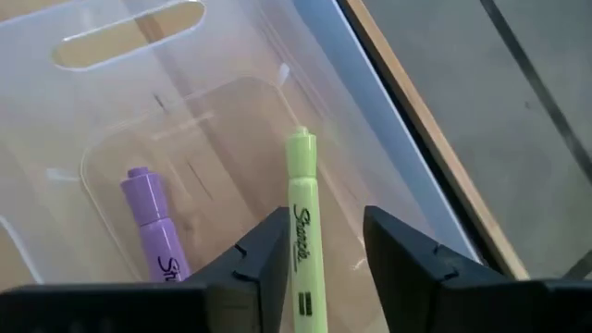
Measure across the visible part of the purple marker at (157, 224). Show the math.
True size ≈ 1.4 cm
Endpoints: (140, 230), (170, 220)
Size in the image = √((170 − 140)² + (230 − 220)²) = 32 px
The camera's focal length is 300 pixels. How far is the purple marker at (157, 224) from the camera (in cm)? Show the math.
Depth = focal length × true size / size in the image = 300 × 1.4 / 32 = 13.1 cm
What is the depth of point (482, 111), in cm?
22.0
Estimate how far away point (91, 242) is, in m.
0.15
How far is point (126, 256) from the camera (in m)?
0.15
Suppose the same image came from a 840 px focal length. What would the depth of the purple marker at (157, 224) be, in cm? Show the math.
Depth = focal length × true size / size in the image = 840 × 1.4 / 32 = 36.8 cm
